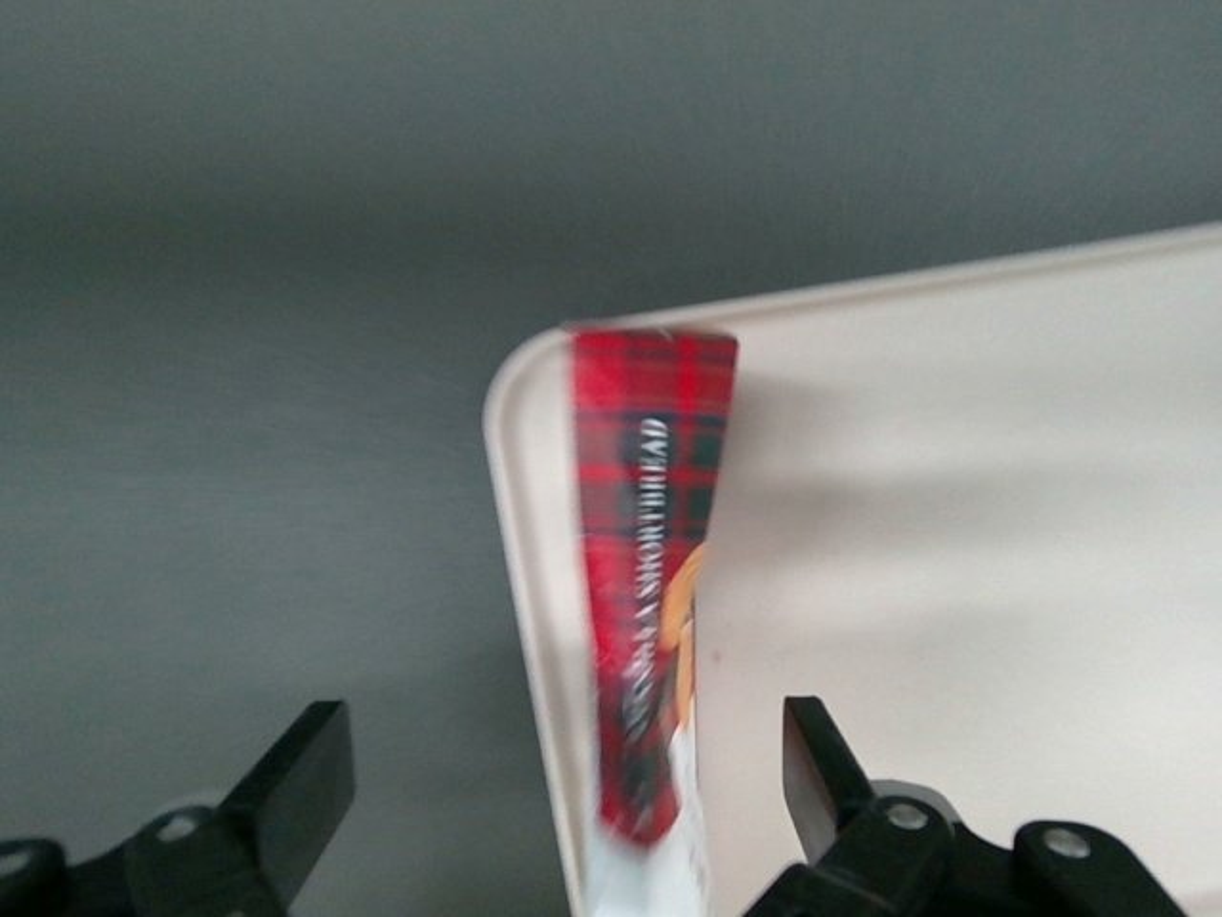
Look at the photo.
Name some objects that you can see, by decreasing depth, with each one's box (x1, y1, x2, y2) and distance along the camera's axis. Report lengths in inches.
1. white plastic tray: [485, 225, 1222, 915], 10.8 in
2. red plaid shortbread packet: [573, 329, 737, 917], 6.5 in

